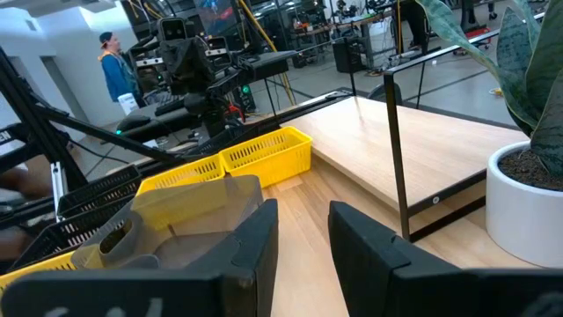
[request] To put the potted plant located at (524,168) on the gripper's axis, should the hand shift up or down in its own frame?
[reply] Down.
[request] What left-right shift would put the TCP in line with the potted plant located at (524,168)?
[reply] Right by 19.1 centimeters.
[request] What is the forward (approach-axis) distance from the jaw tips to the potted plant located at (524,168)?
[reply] Roughly 12.0 centimeters.
